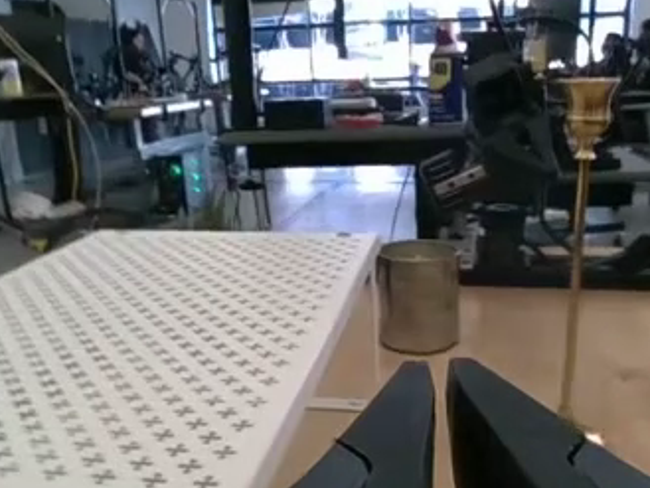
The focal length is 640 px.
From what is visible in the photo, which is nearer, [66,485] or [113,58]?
[66,485]

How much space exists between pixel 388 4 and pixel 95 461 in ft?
12.451

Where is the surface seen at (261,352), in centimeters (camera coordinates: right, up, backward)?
(-2.6, -4.6, -27.2)

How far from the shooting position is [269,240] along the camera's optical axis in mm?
453

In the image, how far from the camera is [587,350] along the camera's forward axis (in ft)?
1.860

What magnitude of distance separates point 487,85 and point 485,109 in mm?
22

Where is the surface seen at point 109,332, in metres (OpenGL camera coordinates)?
(-0.100, -0.042, -0.305)

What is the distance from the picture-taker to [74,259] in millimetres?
428

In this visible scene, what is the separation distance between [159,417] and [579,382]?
0.395 metres

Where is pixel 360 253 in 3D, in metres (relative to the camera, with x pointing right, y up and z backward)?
(0.023, -0.007, -0.410)

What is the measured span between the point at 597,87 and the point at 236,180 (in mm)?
962

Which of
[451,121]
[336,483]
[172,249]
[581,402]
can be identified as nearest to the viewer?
[336,483]

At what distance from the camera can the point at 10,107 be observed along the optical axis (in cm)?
410.6

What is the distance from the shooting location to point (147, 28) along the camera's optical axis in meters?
5.232

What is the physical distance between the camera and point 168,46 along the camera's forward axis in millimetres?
5278

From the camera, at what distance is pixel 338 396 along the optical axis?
0.511 m

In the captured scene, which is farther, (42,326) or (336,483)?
(42,326)

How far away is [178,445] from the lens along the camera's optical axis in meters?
0.207

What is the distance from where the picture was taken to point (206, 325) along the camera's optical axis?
1.006ft

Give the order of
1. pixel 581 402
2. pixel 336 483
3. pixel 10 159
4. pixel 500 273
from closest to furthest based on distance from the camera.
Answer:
1. pixel 336 483
2. pixel 581 402
3. pixel 500 273
4. pixel 10 159

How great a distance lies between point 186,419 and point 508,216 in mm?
601

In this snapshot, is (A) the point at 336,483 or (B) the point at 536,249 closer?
(A) the point at 336,483

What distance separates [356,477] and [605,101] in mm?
336
